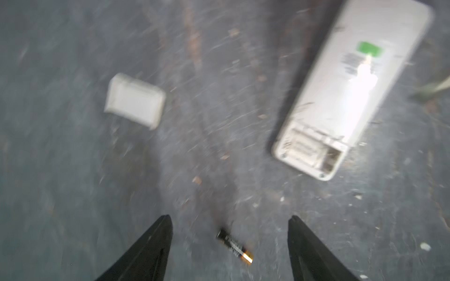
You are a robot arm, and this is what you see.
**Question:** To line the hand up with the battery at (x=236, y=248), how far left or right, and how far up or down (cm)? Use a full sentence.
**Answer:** To center the battery at (x=236, y=248) on the tool axis, the gripper moves 1.1 centimeters right and 9.4 centimeters down.

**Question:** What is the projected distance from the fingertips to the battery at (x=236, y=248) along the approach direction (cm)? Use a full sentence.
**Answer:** Along where the gripper points, the separation between its tips and the battery at (x=236, y=248) is 4.2 centimeters.

